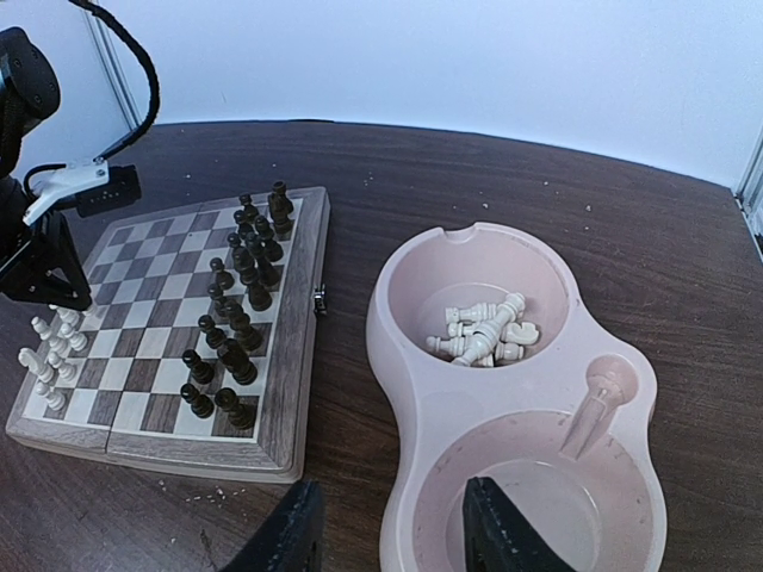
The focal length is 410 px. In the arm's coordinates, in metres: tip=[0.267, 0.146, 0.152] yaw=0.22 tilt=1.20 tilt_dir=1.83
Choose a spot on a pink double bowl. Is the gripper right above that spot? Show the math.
Pink double bowl: at (552, 423)
Going straight down, the gripper lands at: (415, 545)
Offset right in the picture ≈ 0.077 m
Offset up in the picture ≈ 0.060 m
Picture right, in the arm's axes = (cos(yaw), sin(yaw)) = (cos(0.22), sin(0.22)) = (0.976, 0.218)
Picture up, in the arm's axes = (-sin(yaw), cos(yaw)) = (-0.218, 0.976)
Move = offset right · picture right + offset up · picture up = 0.077 · (0.976, 0.218) + 0.060 · (-0.218, 0.976) = (0.062, 0.075) m
Goal = tip + move = (0.267, 0.146) + (0.062, 0.075) = (0.329, 0.221) m
Length of the move = √(0.062² + 0.075²) = 0.097 m
Lined up (within 0.02 m)? 0.097 ≥ 0.02, so no
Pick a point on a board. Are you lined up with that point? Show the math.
Board: at (125, 416)
Going straight down, the gripper lands at: (415, 545)
Offset right in the picture ≈ -0.206 m
Offset up in the picture ≈ 0.075 m
Picture right, in the arm's axes = (cos(yaw), sin(yaw)) = (cos(0.22), sin(0.22)) = (0.976, 0.218)
Picture up, in the arm's axes = (-sin(yaw), cos(yaw)) = (-0.218, 0.976)
Move = offset right · picture right + offset up · picture up = -0.206 · (0.976, 0.218) + 0.075 · (-0.218, 0.976) = (-0.217, 0.028) m
Goal = tip + move = (0.267, 0.146) + (-0.217, 0.028) = (0.050, 0.174) m
Length of the move = √((-0.217)² + 0.028²) = 0.219 m
Lined up (within 0.02 m)? 0.219 ≥ 0.02, so no
